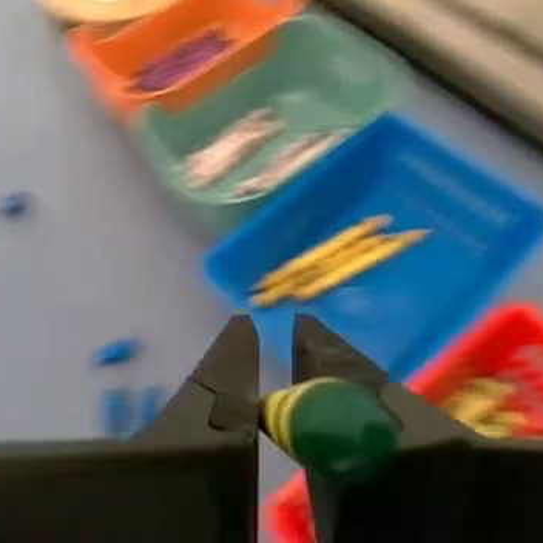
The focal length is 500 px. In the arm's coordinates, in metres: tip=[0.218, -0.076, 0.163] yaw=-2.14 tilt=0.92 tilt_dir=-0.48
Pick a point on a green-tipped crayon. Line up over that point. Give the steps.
Green-tipped crayon: pixel (329, 423)
Spot straight below the gripper: (284, 476)
Error right in the image ≈ 0.007 m
Error up in the image ≈ -0.026 m (measured in the arm's xy plane; from this camera angle, the point appears above the landing spot)
Image right, in the arm's axes = (cos(yaw), sin(yaw)) = (cos(-2.14), sin(-2.14)) = (-0.539, -0.842)
Image up, in the arm's axes = (-sin(yaw), cos(yaw)) = (0.842, -0.539)
Move = error right × image right + error up × image up = 0.007 × (-0.539, -0.842) + (-0.026) × (0.842, -0.539) = (-0.026, 0.008) m
Goal = tip + move = (0.218, -0.076) + (-0.026, 0.008) = (0.192, -0.068) m
Distance to move = √((-0.026)² + 0.008²) = 0.027 m
Already lined up (within 0.02 m)? 0.027 ≥ 0.02, so no
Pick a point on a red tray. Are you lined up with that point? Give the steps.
Red tray: pixel (537, 380)
Spot straight below the gripper: (284, 476)
Error right in the image ≈ 0.122 m
Error up in the image ≈ 0.036 m
Image right, in the arm's axes = (cos(yaw), sin(yaw)) = (cos(-2.14), sin(-2.14)) = (-0.539, -0.842)
Image up, in the arm's axes = (-sin(yaw), cos(yaw)) = (0.842, -0.539)
Move = error right × image right + error up × image up = 0.122 × (-0.539, -0.842) + 0.036 × (0.842, -0.539) = (-0.035, -0.122) m
Goal = tip + move = (0.218, -0.076) + (-0.035, -0.122) = (0.183, -0.198) m
Distance to move = √((-0.035)² + (-0.122)²) = 0.127 m
Lined up (within 0.02 m)? 0.127 ≥ 0.02, so no
